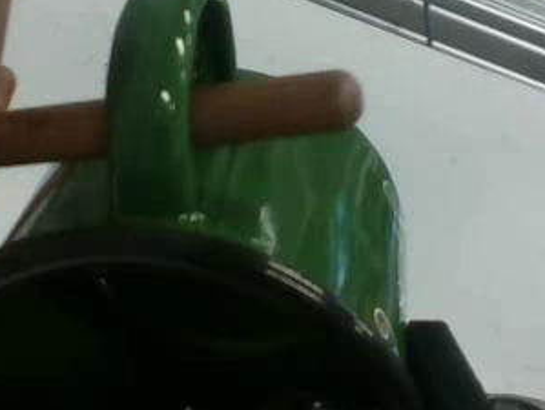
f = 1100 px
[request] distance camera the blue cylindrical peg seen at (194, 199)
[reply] not in the image
[request] Where in the image do you see the wooden peg, and how far from the camera (in inches)?
[reply] (248, 110), 6 inches
